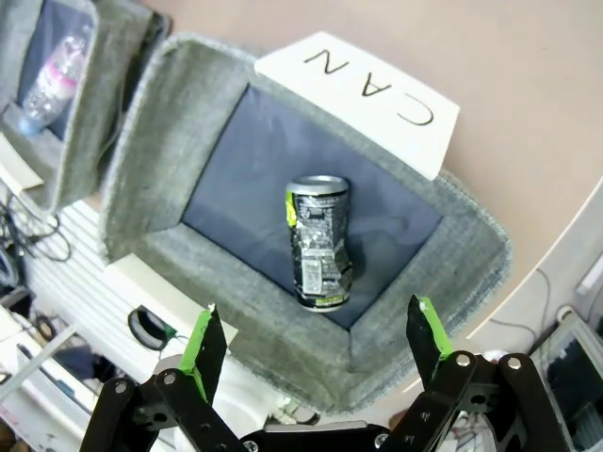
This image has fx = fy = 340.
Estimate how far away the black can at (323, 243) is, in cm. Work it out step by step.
Real size ≈ 4.6 cm
Edges: (291, 245), (345, 242)
Apparent size = √((345 − 291)² + (245 − 242)²) = 54 px
Depth = focal length × real size / apparent size = 340 × 4.6 / 54 = 29.0 cm
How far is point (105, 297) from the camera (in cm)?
63.6
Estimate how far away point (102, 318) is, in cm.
66.6
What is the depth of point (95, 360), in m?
0.710
